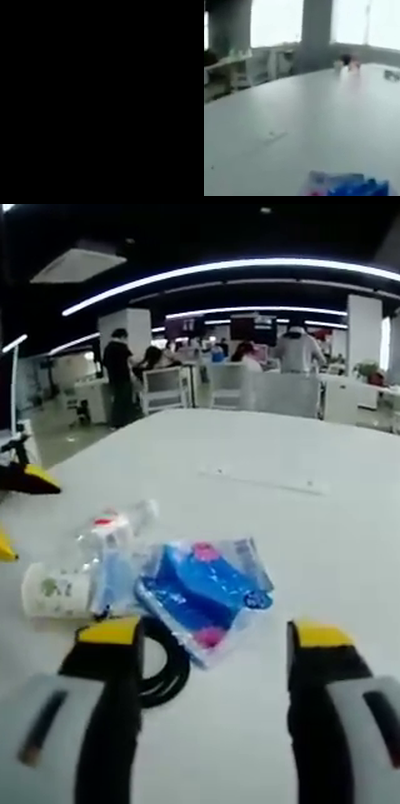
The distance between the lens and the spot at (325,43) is 9.8 feet.
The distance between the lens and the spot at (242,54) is 11.2 feet.
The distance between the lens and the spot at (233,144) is 1.7 feet.
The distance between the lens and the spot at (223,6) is 16.4 feet.
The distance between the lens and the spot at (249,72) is 9.2 feet.
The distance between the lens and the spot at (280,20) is 11.9 feet.
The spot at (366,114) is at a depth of 2.2 feet.
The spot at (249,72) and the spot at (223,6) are 11.7 feet apart.
